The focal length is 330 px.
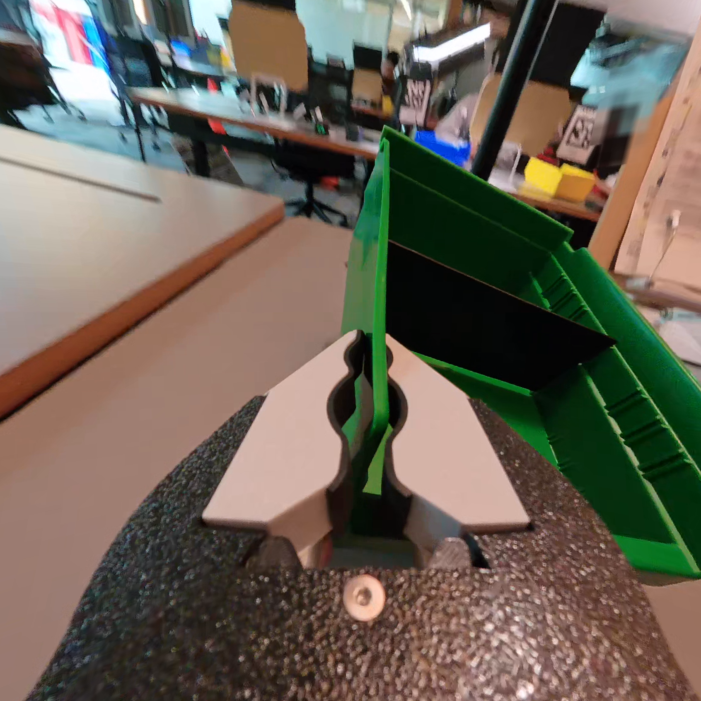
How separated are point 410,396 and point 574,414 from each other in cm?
21.7

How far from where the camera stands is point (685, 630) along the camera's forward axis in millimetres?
199

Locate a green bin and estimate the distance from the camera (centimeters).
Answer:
[464, 247], 33.3 centimeters

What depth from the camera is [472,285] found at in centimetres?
21.8

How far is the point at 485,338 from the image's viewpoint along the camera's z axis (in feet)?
0.81

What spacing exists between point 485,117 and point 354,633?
1.85 m

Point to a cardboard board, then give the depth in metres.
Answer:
[700,165], 0.406 metres

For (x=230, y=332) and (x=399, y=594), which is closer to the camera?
(x=399, y=594)

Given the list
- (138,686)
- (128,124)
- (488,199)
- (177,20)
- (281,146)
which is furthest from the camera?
(128,124)

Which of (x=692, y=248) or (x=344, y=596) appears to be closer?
(x=344, y=596)

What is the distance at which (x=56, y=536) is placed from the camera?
199 mm

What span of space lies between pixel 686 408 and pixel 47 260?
1.896ft

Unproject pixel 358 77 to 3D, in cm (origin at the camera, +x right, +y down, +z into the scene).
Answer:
(9.5, -251.4, 324.1)

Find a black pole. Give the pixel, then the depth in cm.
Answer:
[511,70], 67.6 cm

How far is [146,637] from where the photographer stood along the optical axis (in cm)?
4.5

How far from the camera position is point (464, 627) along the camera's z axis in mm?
44

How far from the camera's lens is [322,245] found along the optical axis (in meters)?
0.62

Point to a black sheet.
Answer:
(477,320)

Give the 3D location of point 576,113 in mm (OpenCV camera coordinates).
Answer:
(1447, -1500, 2139)

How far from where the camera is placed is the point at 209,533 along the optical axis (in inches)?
2.45

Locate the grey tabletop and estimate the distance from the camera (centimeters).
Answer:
[184,380], 31.0 centimeters

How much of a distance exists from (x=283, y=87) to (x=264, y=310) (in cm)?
165.1
